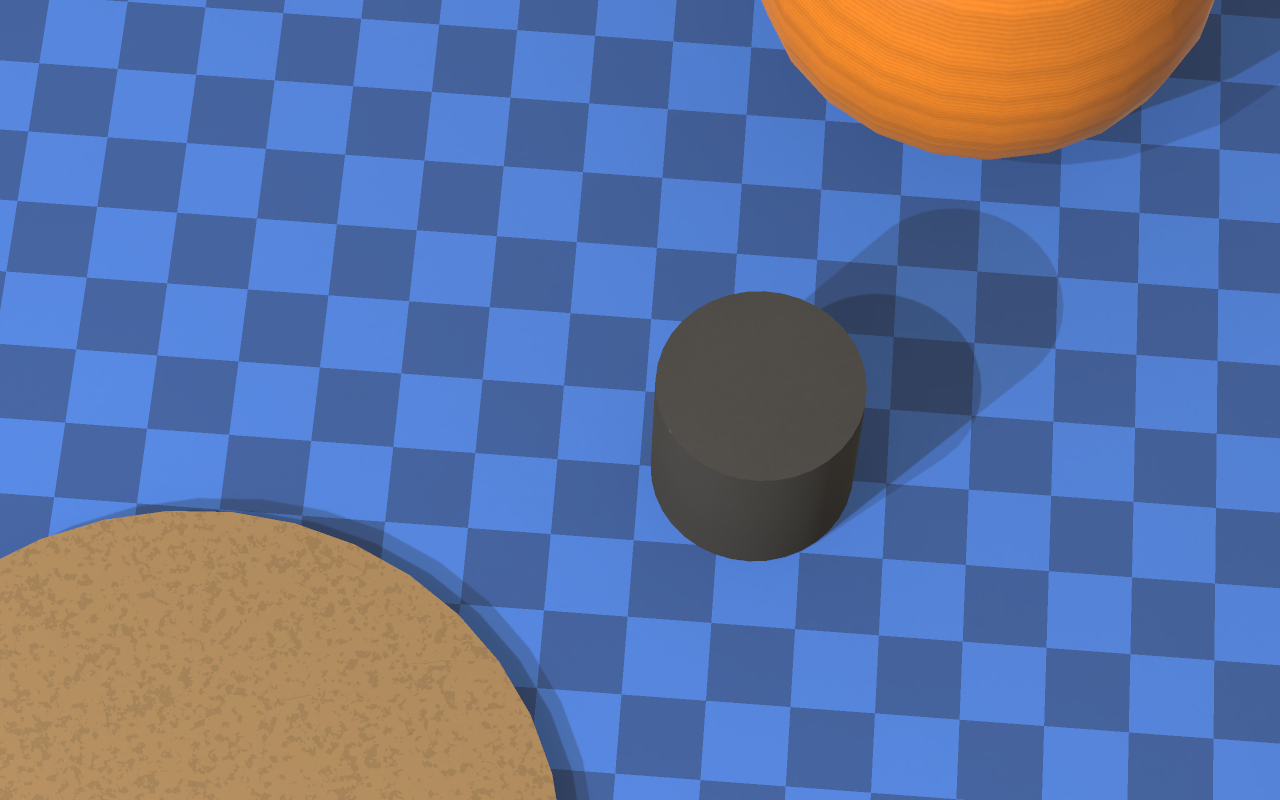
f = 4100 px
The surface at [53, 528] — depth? 551 millimetres
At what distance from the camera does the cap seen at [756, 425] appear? 531 millimetres
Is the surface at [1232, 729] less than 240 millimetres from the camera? No
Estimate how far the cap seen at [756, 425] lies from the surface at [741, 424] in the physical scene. 2 millimetres
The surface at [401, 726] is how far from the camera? 535 millimetres
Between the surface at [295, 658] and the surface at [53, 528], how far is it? 39 millimetres
